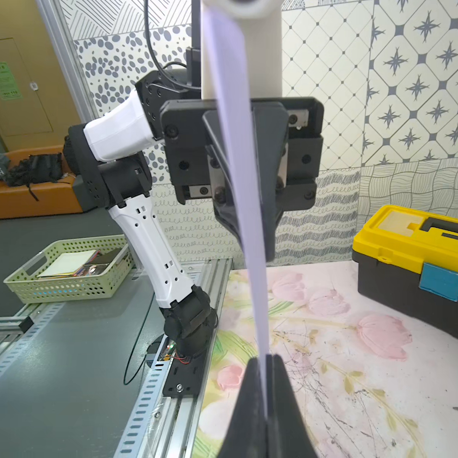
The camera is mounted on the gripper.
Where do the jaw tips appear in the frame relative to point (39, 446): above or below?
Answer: above
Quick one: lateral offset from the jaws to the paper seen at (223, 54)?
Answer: 0.9 cm to the left
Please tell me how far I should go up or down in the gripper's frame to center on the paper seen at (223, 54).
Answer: 9.3 cm up
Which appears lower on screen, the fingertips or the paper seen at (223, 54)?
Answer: the fingertips
